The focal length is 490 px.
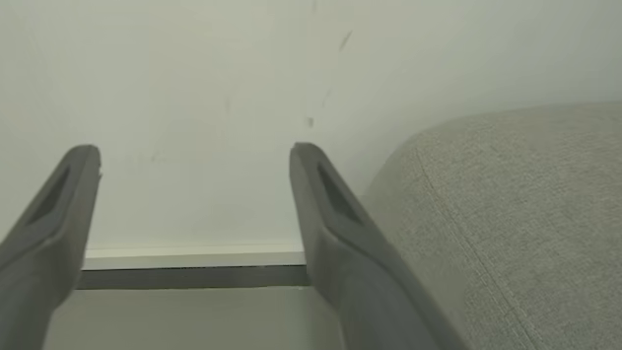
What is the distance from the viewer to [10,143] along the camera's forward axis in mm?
486

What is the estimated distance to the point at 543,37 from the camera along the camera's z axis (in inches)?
19.84

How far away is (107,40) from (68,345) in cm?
37.7

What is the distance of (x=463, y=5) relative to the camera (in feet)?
1.554

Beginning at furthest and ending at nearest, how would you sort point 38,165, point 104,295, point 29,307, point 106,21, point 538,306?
point 104,295 > point 38,165 > point 106,21 > point 538,306 > point 29,307

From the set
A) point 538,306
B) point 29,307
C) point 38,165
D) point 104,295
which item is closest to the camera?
point 29,307

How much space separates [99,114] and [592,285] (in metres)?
0.437

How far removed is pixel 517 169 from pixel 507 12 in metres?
0.223

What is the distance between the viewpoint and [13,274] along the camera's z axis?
69 millimetres

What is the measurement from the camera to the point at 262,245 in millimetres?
610

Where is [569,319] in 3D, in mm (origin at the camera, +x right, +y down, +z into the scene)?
(115, 65, 247)

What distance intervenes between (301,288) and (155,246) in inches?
7.74

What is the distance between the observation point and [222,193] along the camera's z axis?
1.836ft

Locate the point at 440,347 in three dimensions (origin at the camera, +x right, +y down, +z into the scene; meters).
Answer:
(0.016, 0.022, 0.067)

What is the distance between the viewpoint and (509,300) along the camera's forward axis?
26.6 cm

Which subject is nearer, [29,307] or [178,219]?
[29,307]

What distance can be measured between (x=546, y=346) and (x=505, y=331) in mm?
20

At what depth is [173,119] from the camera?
19.60 inches

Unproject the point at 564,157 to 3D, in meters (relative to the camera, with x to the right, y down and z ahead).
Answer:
(0.153, -0.012, 0.329)

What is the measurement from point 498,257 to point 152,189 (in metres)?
0.385

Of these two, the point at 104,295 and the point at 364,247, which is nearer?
the point at 364,247

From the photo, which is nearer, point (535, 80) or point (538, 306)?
point (538, 306)

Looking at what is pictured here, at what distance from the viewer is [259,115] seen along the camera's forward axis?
1.670ft
